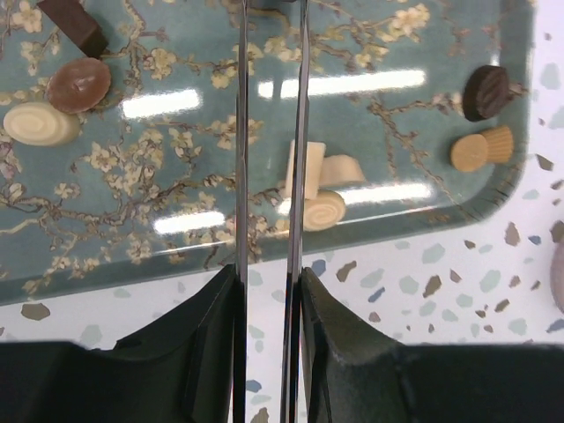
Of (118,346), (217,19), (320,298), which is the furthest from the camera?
(217,19)

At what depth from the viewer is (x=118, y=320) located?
0.827ft

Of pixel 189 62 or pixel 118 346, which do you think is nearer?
pixel 118 346

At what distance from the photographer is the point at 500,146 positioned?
0.740ft

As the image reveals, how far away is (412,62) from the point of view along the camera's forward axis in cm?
22.0

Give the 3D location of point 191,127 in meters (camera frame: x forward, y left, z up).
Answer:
(0.216, 0.060, 0.055)

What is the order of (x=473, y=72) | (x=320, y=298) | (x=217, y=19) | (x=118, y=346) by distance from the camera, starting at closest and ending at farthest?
(x=118, y=346) < (x=320, y=298) < (x=217, y=19) < (x=473, y=72)

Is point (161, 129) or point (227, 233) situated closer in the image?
point (161, 129)

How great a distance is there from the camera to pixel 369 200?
0.797 ft

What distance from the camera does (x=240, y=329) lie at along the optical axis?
0.128m

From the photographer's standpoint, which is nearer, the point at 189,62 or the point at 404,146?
the point at 189,62

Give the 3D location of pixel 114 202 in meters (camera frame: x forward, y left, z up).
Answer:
(0.224, 0.114, 0.008)

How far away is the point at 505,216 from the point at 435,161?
78 mm

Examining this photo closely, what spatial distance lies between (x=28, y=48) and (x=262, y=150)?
0.477 ft

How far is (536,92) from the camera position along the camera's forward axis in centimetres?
24.0

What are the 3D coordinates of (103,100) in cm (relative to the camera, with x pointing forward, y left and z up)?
(20.6, 11.1, 6.9)

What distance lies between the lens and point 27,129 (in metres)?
0.193

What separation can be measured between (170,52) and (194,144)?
0.055 metres

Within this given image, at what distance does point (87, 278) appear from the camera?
8.99 inches

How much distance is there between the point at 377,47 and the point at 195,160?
13.7 centimetres

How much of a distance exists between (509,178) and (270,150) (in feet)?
0.553

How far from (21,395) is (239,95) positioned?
7.95 inches

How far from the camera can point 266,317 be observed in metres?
0.264
